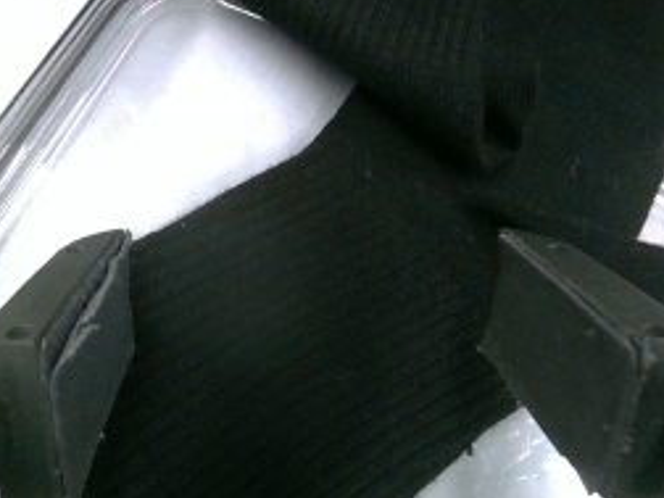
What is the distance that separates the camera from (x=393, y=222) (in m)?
0.136

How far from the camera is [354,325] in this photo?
124 millimetres

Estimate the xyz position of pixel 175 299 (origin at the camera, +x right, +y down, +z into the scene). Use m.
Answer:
(-0.028, 0.009, 0.101)

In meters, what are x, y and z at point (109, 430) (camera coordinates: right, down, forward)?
(-0.036, 0.030, 0.090)

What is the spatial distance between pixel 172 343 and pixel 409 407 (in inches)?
2.02

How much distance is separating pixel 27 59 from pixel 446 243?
0.112 metres

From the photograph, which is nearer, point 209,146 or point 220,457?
point 220,457

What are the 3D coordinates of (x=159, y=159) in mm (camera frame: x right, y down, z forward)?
(-42, -22, 133)

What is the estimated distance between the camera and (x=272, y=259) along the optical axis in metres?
0.123

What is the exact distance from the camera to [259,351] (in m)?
0.115

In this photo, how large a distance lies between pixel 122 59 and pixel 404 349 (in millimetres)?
99

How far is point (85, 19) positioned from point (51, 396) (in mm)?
113

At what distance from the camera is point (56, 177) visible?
0.124m

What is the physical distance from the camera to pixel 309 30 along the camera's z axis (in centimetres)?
14.0

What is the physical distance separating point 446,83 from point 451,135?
0.043 ft

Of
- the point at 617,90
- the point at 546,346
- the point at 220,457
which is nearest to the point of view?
the point at 546,346

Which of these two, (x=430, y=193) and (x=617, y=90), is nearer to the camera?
(x=430, y=193)

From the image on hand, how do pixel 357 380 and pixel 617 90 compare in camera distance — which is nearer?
pixel 357 380

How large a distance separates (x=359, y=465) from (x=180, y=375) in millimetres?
40

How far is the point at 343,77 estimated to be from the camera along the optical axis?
157 mm

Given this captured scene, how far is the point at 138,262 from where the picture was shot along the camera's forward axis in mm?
100

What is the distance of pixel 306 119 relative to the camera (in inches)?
5.86

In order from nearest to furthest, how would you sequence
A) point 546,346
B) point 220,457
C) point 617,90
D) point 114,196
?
point 546,346
point 220,457
point 114,196
point 617,90
